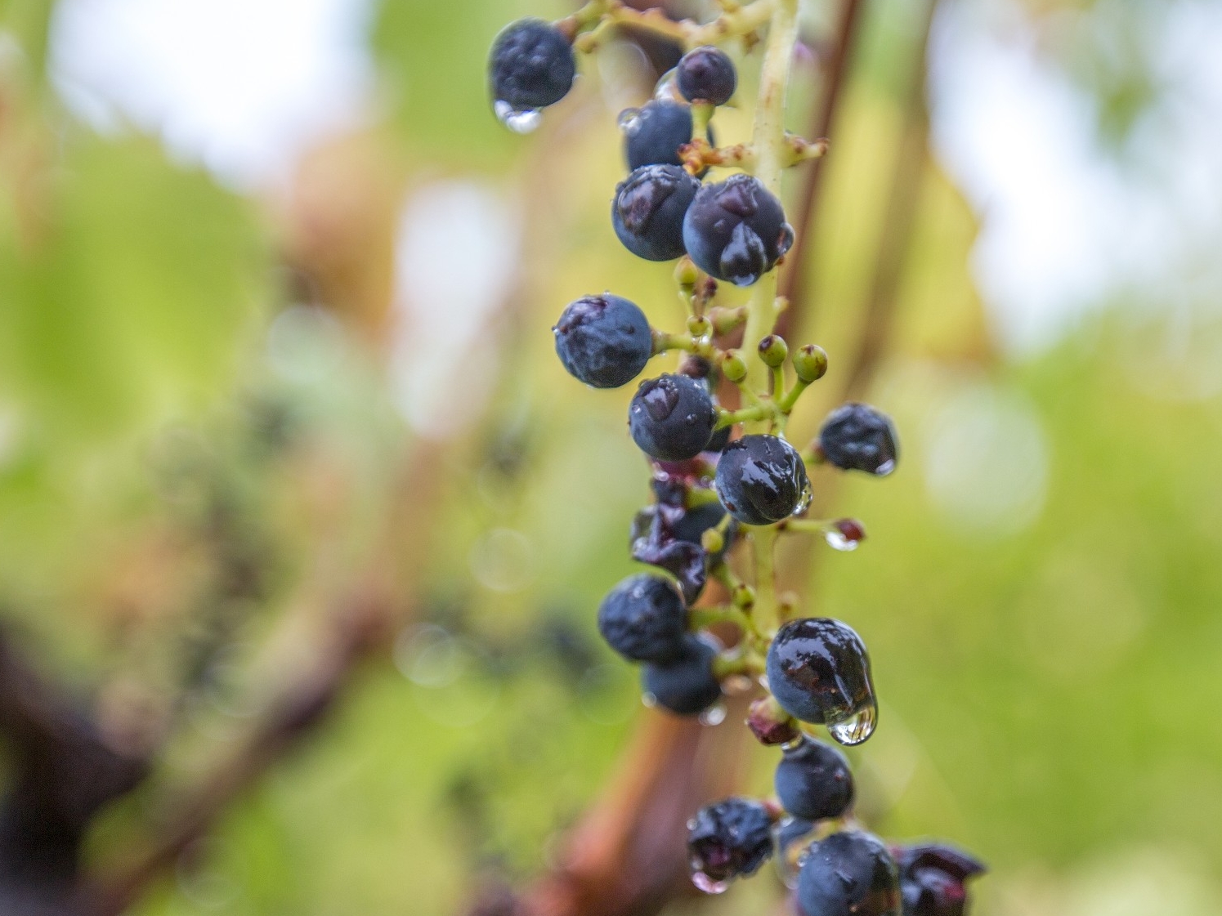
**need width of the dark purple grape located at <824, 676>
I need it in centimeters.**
Maybe 1.2 cm.

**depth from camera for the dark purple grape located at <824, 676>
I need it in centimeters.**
That's 25.1 cm.

